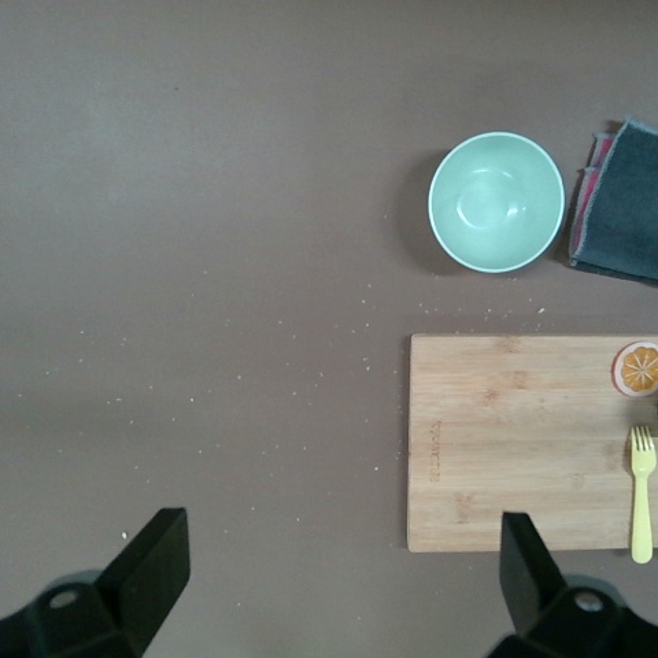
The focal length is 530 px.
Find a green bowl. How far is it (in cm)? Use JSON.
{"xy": [495, 204], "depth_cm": 49.9}
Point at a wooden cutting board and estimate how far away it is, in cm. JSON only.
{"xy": [520, 418], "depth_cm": 54.0}
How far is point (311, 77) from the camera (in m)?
0.486
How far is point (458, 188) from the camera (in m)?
0.491
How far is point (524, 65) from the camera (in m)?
0.489
